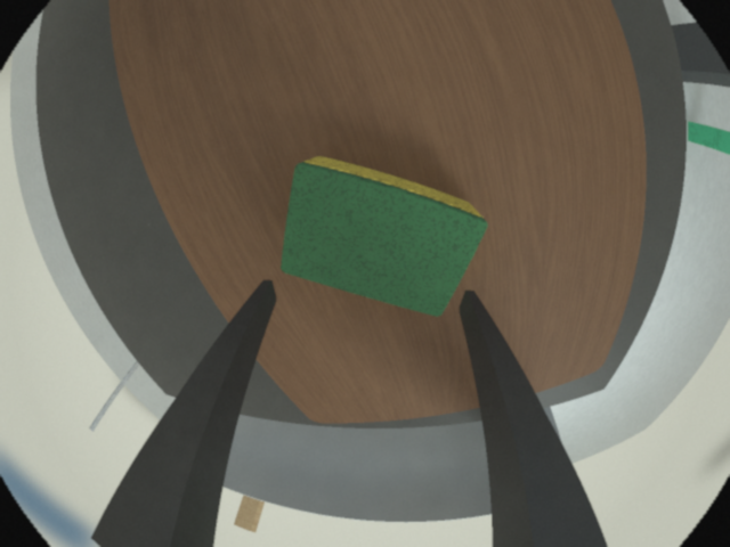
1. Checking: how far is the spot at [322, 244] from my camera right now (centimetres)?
Somewhere near 14.0 centimetres.
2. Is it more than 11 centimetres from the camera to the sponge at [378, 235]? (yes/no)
Yes.
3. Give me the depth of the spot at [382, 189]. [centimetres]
It's 12.1 centimetres away.
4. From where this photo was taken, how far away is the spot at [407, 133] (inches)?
Approximately 5.4 inches.
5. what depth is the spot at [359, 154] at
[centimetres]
Somewhere near 14.8 centimetres.
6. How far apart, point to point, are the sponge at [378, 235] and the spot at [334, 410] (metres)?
The distance is about 0.265 metres.
